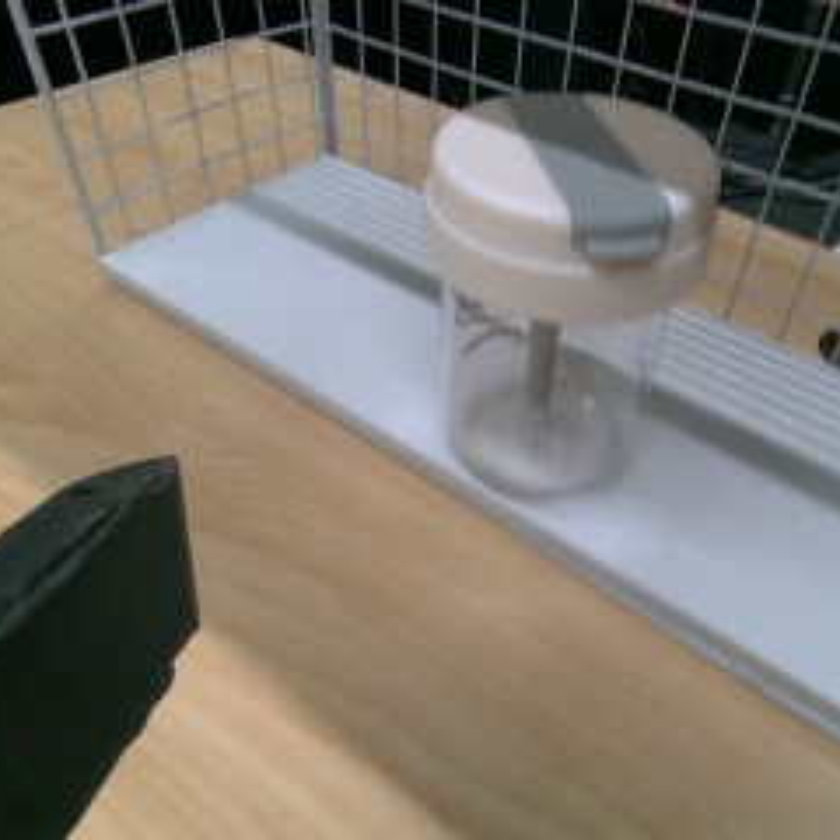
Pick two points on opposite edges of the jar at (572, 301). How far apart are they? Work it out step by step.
Real span ≈ 12.4 cm
Opposite edges: (572, 96), (572, 488)
Span in the image = 488 - 96 = 392 px
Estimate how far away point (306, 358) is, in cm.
31.4
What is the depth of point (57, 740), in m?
0.061
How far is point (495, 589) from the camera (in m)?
0.258
